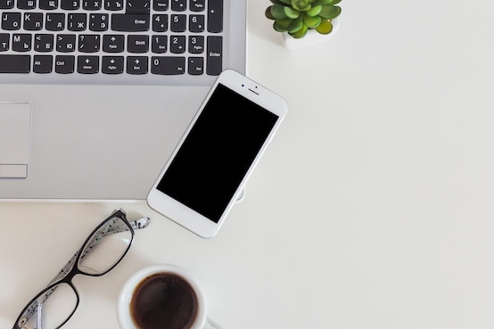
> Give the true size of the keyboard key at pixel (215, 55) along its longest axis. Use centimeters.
Approx. 3.2 centimeters
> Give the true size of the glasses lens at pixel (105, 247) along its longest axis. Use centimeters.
Approx. 5.7 centimeters
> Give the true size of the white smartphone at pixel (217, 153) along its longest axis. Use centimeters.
Approx. 13.4 centimeters
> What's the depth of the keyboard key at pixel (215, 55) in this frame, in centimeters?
Approx. 69.5 centimeters
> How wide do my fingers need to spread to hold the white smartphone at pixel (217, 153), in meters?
Approx. 0.063 meters
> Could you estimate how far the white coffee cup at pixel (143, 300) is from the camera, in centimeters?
Approx. 69.7 centimeters
